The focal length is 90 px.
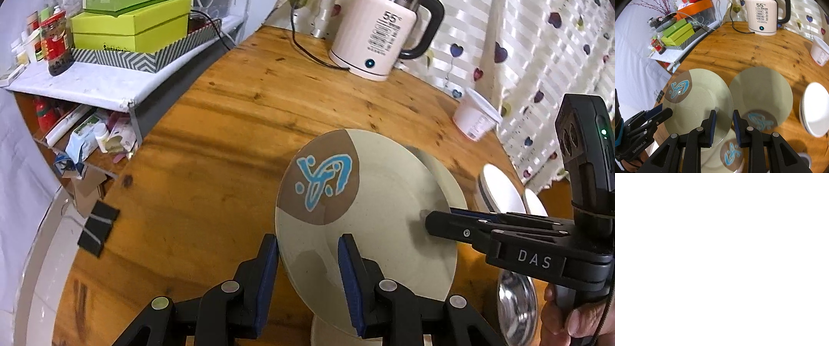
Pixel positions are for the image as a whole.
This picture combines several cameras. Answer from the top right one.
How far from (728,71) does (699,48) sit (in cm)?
20.9

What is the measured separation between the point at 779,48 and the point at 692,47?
1.424 feet

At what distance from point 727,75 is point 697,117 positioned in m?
0.145

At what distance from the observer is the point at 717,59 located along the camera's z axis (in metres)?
0.279

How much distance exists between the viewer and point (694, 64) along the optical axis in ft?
0.987

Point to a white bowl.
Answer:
(816, 111)

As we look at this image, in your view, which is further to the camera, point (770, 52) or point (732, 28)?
point (732, 28)

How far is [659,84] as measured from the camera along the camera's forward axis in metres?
0.932

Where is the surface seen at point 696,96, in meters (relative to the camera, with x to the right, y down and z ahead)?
(-0.045, 0.018, 0.147)

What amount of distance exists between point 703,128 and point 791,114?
0.625 ft

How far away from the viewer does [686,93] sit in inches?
6.05

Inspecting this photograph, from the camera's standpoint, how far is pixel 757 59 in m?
0.238

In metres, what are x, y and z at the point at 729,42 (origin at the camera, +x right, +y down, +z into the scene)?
(0.029, -0.180, 0.316)

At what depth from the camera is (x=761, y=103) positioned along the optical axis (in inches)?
6.57

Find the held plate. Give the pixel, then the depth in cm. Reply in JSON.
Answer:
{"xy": [697, 104], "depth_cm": 14.2}

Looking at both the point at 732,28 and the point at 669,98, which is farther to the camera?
the point at 732,28

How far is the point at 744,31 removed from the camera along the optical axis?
1.124ft

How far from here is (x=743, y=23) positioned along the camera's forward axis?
0.407 meters

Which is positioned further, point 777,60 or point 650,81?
point 650,81
